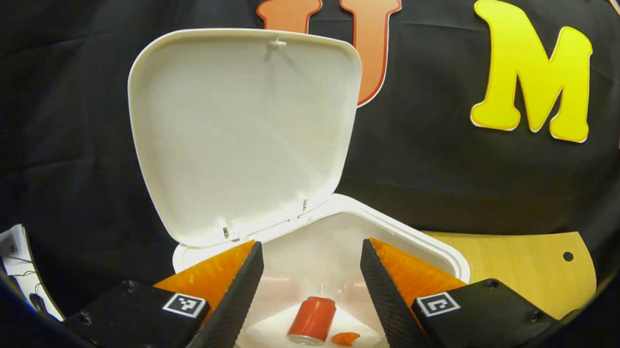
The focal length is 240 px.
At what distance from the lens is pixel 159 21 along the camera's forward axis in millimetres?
406

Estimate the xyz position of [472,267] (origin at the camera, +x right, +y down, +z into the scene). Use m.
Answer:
(0.377, 0.266, 0.428)

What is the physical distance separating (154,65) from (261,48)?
0.228ft

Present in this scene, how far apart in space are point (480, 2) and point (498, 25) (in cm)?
6.2

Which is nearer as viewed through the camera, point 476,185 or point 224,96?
point 224,96

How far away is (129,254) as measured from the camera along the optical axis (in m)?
0.570

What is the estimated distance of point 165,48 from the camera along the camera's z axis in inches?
3.70

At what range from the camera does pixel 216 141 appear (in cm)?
15.1

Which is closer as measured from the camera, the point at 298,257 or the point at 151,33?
the point at 298,257

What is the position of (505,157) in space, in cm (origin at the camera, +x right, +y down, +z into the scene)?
(39.2, -2.3, 36.0)

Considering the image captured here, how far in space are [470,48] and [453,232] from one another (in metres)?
0.507

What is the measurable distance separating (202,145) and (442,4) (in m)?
0.477

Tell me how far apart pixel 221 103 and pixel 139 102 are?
5.3 centimetres

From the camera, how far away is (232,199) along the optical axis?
7.29 inches

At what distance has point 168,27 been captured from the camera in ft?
1.435

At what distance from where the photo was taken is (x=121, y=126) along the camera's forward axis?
460 mm

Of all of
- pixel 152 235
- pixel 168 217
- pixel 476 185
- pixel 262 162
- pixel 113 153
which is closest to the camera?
pixel 168 217

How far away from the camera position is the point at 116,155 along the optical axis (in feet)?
1.557

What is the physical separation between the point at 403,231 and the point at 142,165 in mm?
226

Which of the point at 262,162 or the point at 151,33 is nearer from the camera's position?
the point at 262,162

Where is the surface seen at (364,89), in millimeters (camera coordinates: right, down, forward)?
(101, -176, 407)

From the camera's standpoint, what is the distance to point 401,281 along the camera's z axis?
97 mm

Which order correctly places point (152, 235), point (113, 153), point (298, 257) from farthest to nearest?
point (152, 235)
point (113, 153)
point (298, 257)
